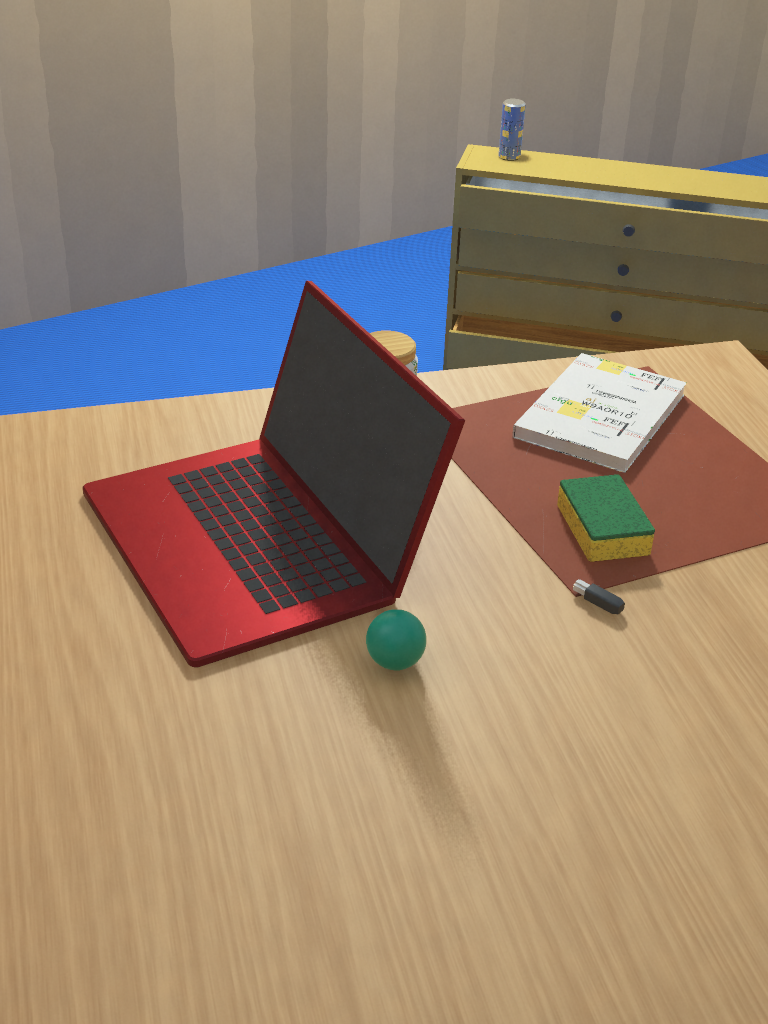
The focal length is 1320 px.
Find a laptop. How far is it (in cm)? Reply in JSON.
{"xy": [290, 498], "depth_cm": 144.1}
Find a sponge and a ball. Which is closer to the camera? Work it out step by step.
Sponge: pixel (605, 518), depth: about 138.9 cm
Ball: pixel (396, 639), depth: about 120.3 cm
Depths: 120.3 < 138.9
Closer to the camera: ball
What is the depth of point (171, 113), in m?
3.61
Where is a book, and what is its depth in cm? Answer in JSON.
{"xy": [600, 412], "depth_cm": 159.7}
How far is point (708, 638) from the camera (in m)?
1.29
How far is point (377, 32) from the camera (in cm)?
382.4
